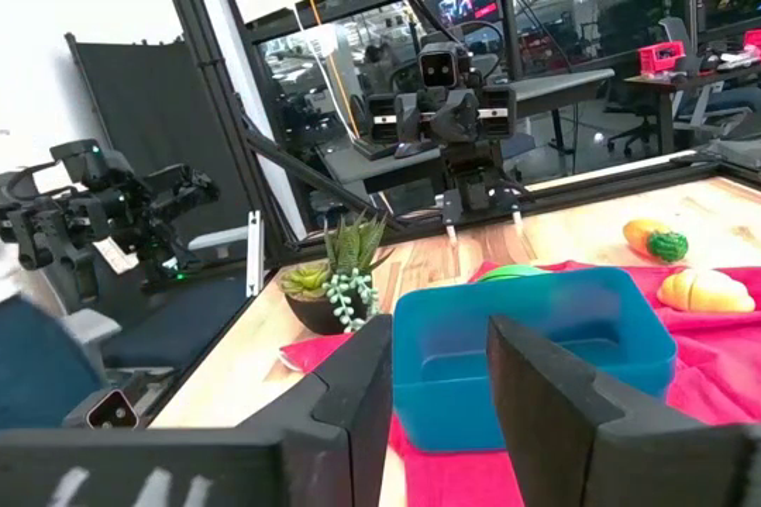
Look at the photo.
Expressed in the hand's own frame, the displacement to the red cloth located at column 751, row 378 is 23 cm to the right, 13 cm down and 16 cm forward.
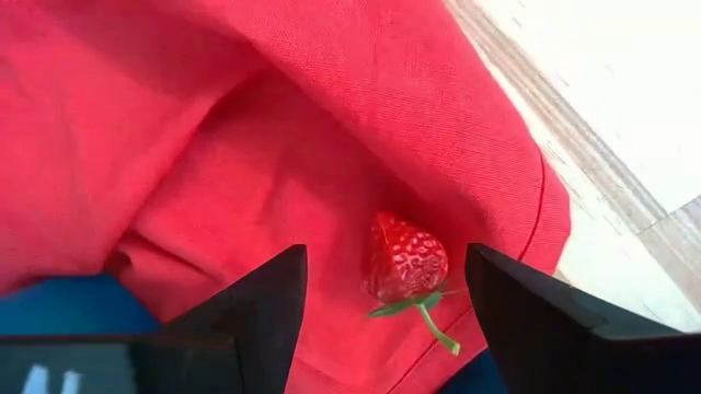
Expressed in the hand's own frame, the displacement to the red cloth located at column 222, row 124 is 6 cm to the left, 4 cm up and 4 cm forward.
